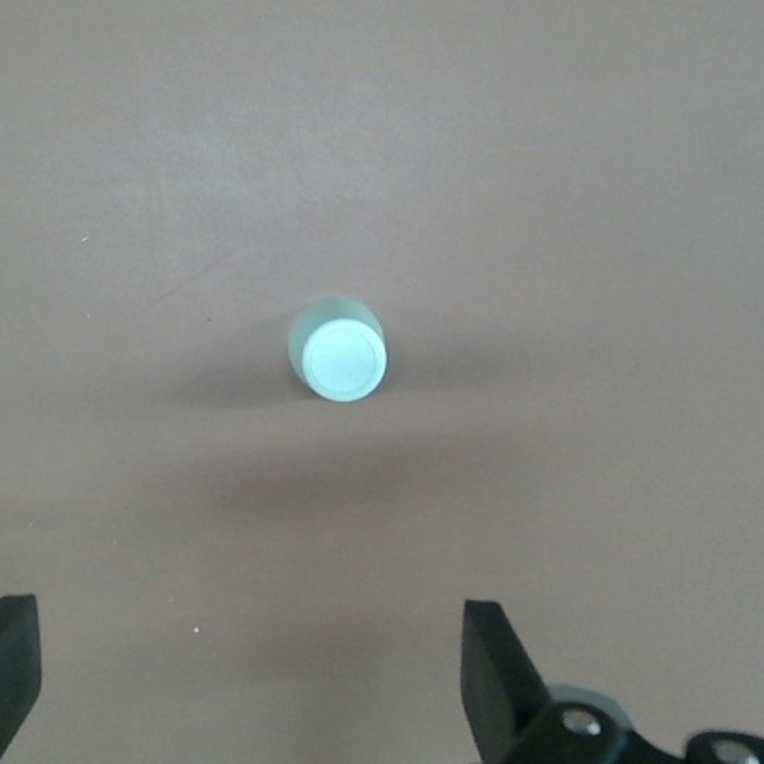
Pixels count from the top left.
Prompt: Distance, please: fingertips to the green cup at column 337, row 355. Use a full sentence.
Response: The green cup at column 337, row 355 is located 32.1 cm from the end effector's fingertips.

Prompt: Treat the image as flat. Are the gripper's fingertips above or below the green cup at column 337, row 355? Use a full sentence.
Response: The gripper's fingertips appear below the green cup at column 337, row 355 in the image.

